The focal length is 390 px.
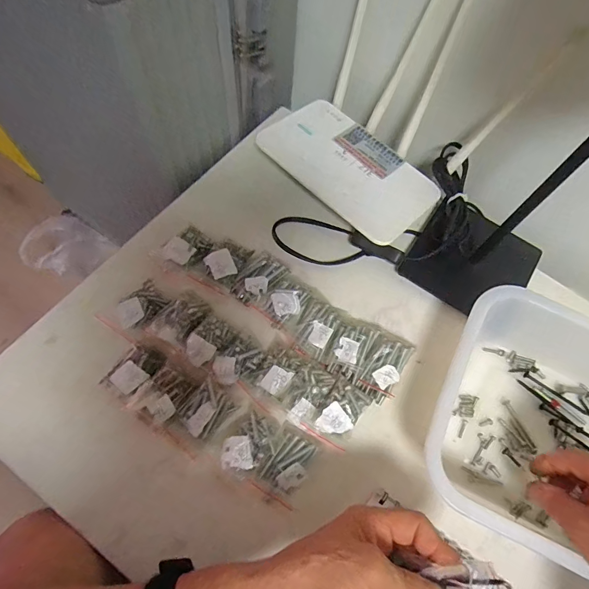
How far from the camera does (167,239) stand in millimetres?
409

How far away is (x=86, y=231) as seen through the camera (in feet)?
2.522

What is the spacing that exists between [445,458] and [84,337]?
0.366 meters

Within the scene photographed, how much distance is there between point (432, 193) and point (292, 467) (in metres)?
0.332

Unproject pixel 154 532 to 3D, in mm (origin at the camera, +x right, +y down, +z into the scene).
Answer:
(-120, 204, 312)

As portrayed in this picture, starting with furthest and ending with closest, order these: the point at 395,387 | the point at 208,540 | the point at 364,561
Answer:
the point at 395,387 → the point at 208,540 → the point at 364,561

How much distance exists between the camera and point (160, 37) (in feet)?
1.121

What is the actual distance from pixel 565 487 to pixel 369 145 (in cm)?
40.2

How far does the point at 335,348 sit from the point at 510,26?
35.9 cm

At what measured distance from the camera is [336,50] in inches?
20.13

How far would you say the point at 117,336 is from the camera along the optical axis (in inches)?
14.60

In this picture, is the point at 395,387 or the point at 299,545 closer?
the point at 299,545

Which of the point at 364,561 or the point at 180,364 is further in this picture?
the point at 180,364

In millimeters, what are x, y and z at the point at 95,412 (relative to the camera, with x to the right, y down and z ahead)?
(-181, 108, 345)

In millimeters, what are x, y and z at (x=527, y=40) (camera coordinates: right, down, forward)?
(231, -248, 406)

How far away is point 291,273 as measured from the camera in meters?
0.411

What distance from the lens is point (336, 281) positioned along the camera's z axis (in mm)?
423

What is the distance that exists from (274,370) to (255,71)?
34.0cm

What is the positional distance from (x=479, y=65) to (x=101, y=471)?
550 millimetres

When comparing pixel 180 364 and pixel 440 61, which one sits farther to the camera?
pixel 440 61

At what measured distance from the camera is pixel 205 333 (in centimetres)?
36.8

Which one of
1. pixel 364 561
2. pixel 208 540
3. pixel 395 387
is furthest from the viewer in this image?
pixel 395 387

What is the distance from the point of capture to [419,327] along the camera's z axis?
409 millimetres
